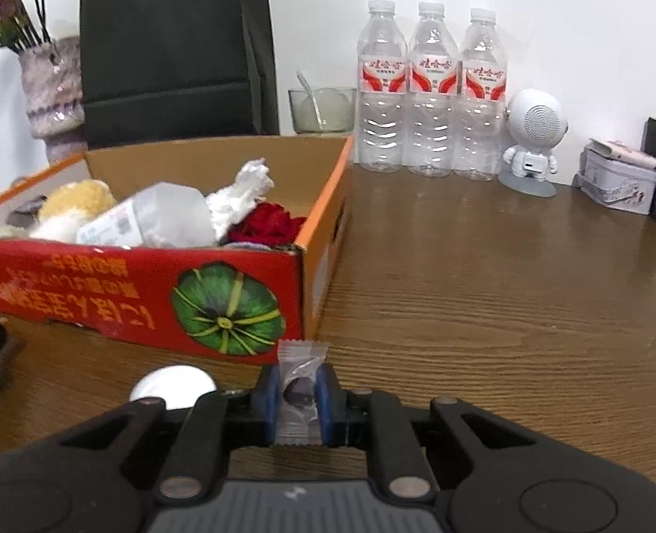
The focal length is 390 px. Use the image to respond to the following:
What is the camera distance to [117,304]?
0.643ft

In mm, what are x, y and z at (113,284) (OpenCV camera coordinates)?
(-114, 9, 187)

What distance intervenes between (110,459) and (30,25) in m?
0.633

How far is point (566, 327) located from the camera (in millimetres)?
227

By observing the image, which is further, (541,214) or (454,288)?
(541,214)

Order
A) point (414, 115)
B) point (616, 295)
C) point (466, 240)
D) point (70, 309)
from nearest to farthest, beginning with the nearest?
1. point (70, 309)
2. point (616, 295)
3. point (466, 240)
4. point (414, 115)

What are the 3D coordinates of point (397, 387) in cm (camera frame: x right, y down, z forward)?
(3.6, 6.1, 19.1)

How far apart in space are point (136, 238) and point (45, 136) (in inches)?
16.89

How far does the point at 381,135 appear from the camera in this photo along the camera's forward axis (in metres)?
0.477

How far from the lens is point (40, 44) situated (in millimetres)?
379

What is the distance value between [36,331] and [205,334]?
0.146 meters

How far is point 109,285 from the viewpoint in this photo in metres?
0.188

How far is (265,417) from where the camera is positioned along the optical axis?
0.091 metres

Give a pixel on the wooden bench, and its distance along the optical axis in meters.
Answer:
(479, 300), 0.255 meters

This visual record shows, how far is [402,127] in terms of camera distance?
46.9 centimetres

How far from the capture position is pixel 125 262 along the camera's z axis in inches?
6.88

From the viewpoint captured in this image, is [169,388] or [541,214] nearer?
[169,388]

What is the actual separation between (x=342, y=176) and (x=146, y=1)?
0.373m
